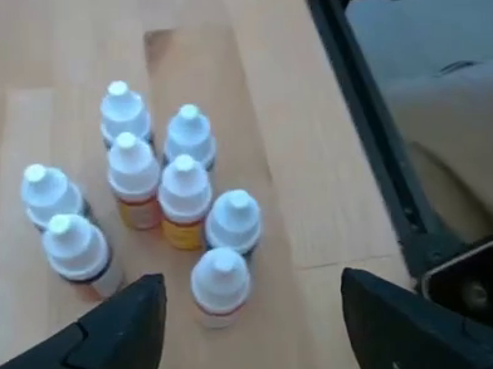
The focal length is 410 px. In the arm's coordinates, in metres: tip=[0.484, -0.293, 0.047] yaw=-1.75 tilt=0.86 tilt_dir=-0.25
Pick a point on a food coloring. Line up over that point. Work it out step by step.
Food coloring: pixel (147, 212)
Going straight down, the gripper lands at: (248, 285)
Offset right in the image ≈ -0.032 m
Offset up in the image ≈ 0.034 m
Image right, in the arm's axes = (cos(yaw), sin(yaw)) = (cos(-1.75), sin(-1.75)) = (-0.178, -0.984)
Image up, in the arm's axes = (-sin(yaw), cos(yaw)) = (0.984, -0.178)
Move = offset right × image right + offset up × image up = -0.032 × (-0.178, -0.984) + 0.034 × (0.984, -0.178) = (0.039, 0.025) m
Goal = tip + move = (0.484, -0.293) + (0.039, 0.025) = (0.523, -0.268) m
Length of the move = √(0.039² + 0.025²) = 0.046 m
Already lined up (within 0.02 m)? 0.046 ≥ 0.02, so no
